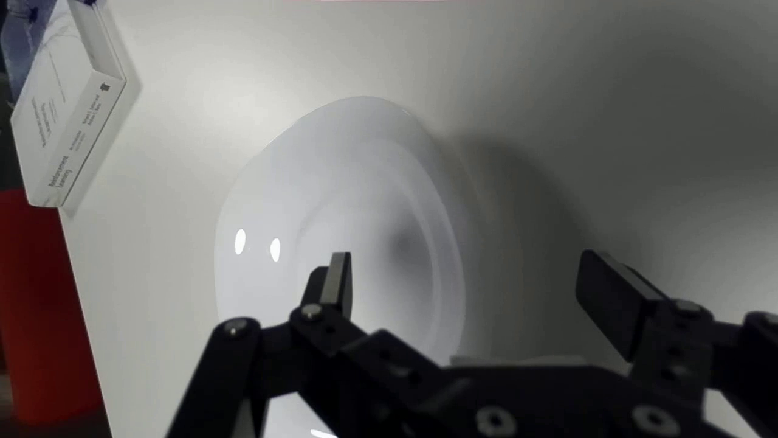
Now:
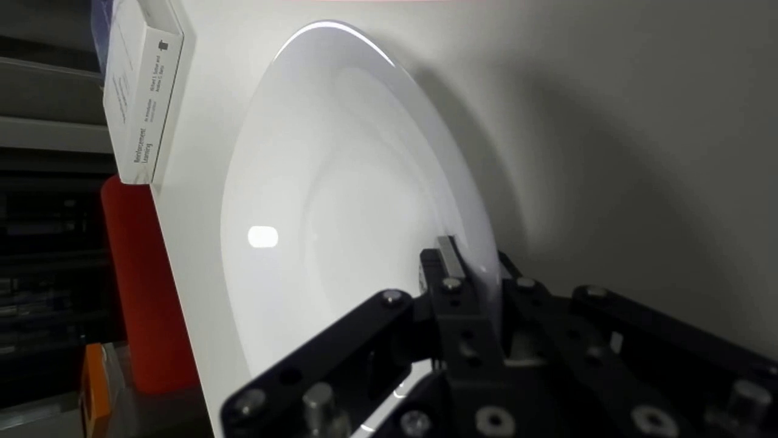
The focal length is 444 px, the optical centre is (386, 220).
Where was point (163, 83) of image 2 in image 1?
[96, 118]
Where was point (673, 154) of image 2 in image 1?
[479, 242]
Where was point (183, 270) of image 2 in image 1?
[95, 293]
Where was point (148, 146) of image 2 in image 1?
[67, 172]
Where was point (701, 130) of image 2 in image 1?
[491, 232]
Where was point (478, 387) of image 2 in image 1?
on the gripper
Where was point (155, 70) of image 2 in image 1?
[91, 107]
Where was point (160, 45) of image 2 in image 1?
[102, 86]
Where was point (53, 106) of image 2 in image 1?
out of view
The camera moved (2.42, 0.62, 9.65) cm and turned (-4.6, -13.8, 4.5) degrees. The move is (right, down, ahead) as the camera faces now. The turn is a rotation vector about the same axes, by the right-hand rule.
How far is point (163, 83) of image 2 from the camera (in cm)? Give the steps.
In image 1: (96, 118)
Lens distortion: small
Without the rotation = (96, 118) rotated by (4.6, 13.8, -4.5) degrees = (219, 111)
Parallax in x = 219 - 163 = 56 px
Pixels from centre = 219 - 386 = -167 px
Depth = (focal length * move right - pixels from centre * move ahead) / parallax = (444 * 2.42 - (-167) * 9.65) / 56 = (1074.48 - (-1611.55)) / 56 = 2686.03 / 56 = 48.0 cm
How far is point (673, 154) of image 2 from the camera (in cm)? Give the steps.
In image 1: (479, 242)
Lens distortion: small
Without the rotation = (479, 242) rotated by (4.6, 13.8, -4.5) degrees = (599, 194)
Parallax in x = 599 - 673 = -74 px
Pixels from centre = 599 - 386 = 213 px
Depth = (focal length * move right - pixels from centre * move ahead) / parallax = (444 * 2.42 - 213 * 9.65) / (-74) = (1074.48 - 2055.45) / (-74) = -980.97 / (-74) = 13.3 cm
